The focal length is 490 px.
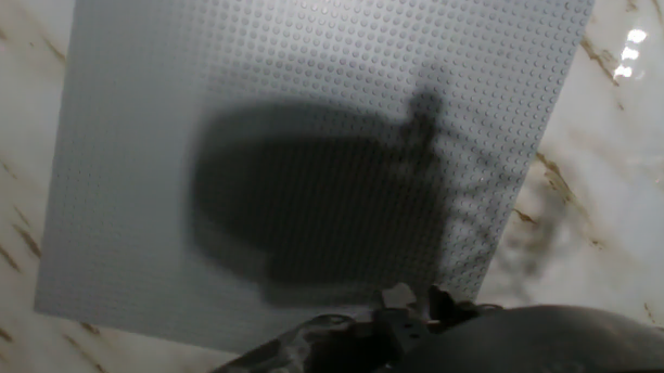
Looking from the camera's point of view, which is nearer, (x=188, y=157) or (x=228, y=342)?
(x=188, y=157)

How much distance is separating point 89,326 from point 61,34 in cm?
25.3

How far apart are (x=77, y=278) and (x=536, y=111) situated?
41.9cm

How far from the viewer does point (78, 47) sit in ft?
1.24

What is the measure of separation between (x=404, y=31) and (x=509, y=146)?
13.3cm

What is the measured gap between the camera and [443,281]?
45.2 cm

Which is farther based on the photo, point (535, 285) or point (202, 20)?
point (535, 285)

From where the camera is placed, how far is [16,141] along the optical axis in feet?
1.30

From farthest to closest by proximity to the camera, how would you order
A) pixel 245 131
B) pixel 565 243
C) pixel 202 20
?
pixel 565 243
pixel 245 131
pixel 202 20

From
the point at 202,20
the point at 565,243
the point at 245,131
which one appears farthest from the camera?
the point at 565,243

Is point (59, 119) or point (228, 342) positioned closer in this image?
point (59, 119)

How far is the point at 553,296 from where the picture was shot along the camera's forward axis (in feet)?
1.52

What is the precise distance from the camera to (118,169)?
1.334ft

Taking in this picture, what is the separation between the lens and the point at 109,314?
0.44m

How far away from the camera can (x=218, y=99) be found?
0.39 metres

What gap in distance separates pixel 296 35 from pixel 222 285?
0.23 meters

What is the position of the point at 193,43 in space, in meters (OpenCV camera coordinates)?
(-0.107, -0.110, 0.382)

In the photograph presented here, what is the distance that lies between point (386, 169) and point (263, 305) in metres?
0.17

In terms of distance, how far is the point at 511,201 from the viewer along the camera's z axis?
0.43 m

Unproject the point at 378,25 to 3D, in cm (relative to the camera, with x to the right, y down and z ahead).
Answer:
(3.6, -12.6, 38.5)

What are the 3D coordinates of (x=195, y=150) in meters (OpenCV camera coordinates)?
(-0.112, -0.030, 0.405)

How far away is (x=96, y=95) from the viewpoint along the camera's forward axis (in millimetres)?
389

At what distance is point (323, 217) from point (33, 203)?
0.792 feet
